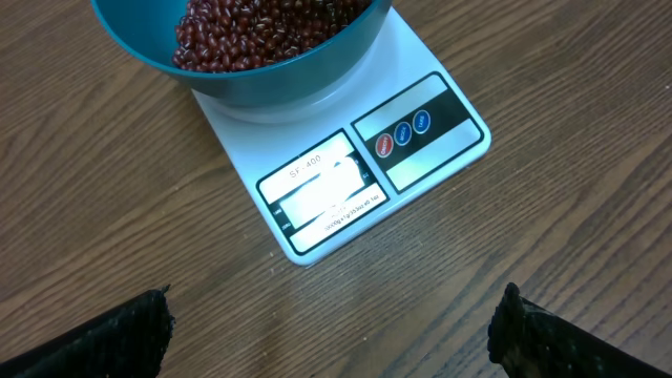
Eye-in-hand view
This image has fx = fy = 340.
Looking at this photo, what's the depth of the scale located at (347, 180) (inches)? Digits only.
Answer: 8.5
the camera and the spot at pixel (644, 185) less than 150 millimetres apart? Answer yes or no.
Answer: no
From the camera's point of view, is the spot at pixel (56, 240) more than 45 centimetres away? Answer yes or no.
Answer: no
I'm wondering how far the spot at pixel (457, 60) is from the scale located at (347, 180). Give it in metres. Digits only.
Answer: 0.124
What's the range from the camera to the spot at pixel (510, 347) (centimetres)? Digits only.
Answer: 9.1
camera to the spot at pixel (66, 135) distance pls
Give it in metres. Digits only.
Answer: 0.269
